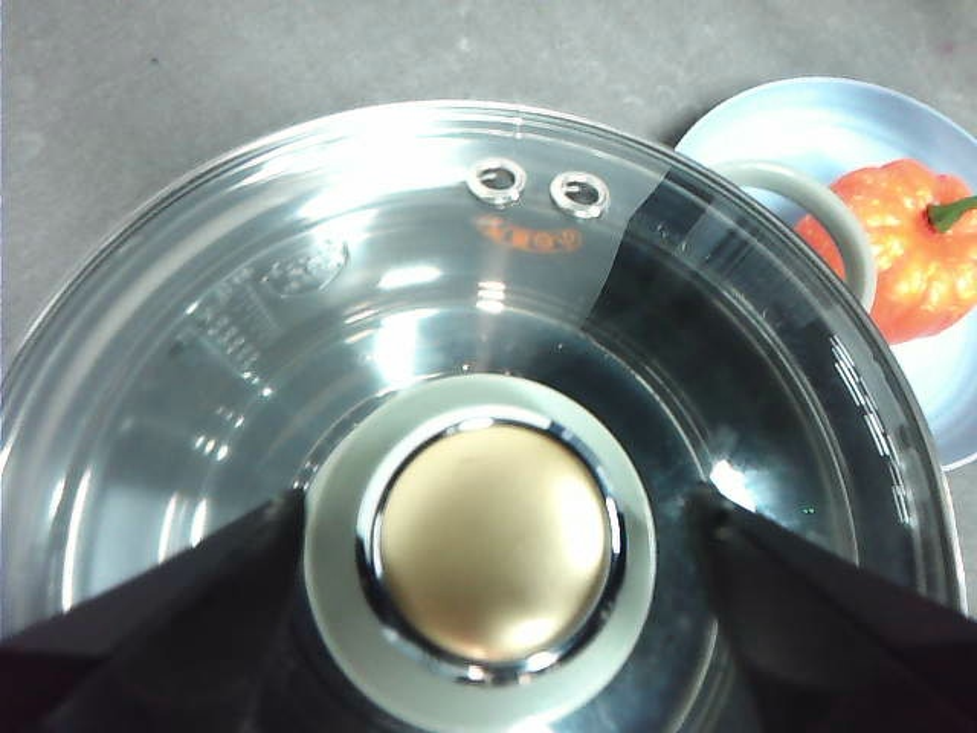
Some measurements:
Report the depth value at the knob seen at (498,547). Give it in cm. Approx. 12 cm
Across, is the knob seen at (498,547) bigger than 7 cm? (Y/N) N
